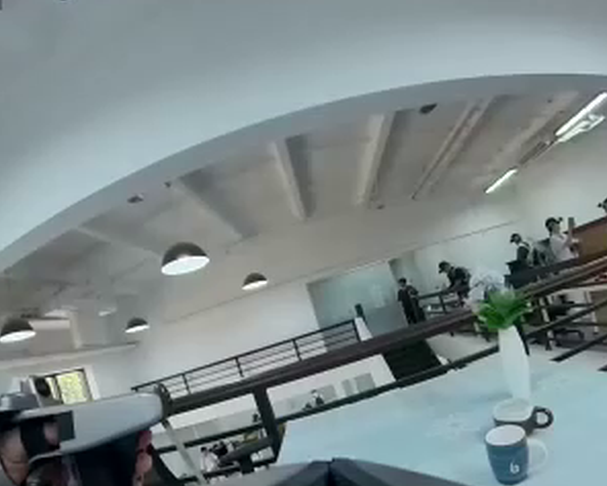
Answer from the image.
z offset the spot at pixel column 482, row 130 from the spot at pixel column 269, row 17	2.80 m.
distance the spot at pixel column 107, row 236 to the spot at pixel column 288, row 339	3.37 m.
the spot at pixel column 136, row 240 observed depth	4.51 m.
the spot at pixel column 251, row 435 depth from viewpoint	1.29 m.
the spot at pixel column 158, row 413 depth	0.18 m.
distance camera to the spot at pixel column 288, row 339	5.37 m.
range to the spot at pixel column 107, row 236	4.08 m.
